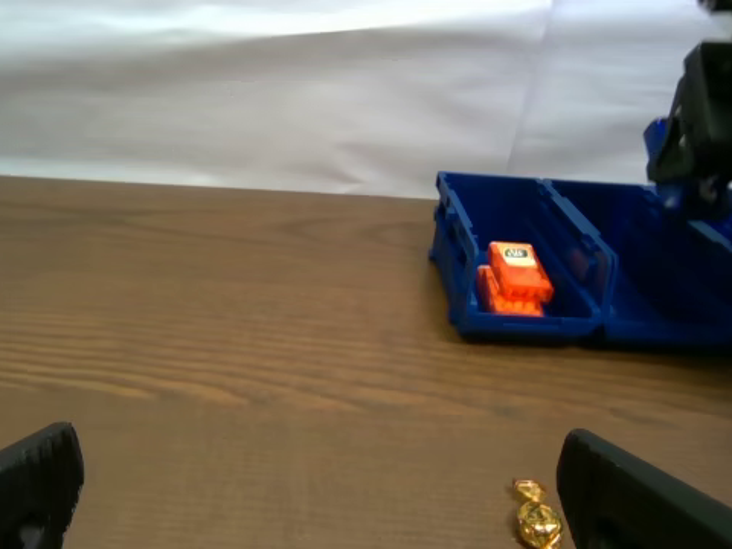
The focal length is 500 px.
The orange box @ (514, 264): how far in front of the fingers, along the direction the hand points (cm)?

29.7 cm from the fingertips.

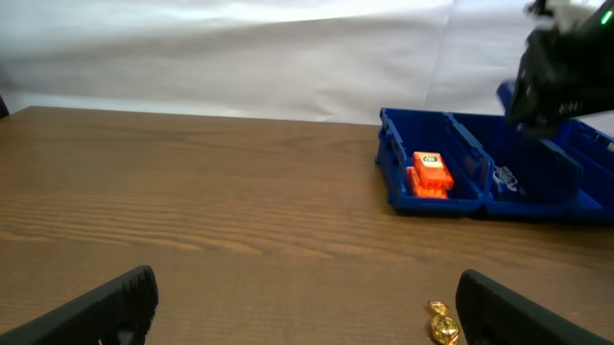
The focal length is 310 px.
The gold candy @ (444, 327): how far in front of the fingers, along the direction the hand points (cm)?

10.3 cm from the fingertips.

